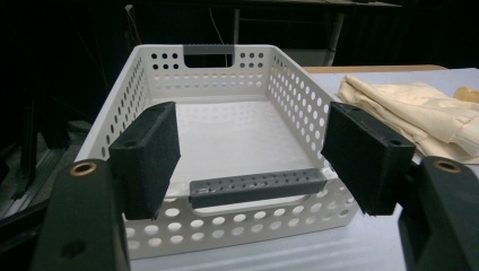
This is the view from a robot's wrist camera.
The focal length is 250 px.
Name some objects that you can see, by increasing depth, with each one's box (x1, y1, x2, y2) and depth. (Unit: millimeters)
- beige cloth: [339, 76, 479, 164], 288 mm
- white plastic basket: [76, 45, 358, 260], 367 mm

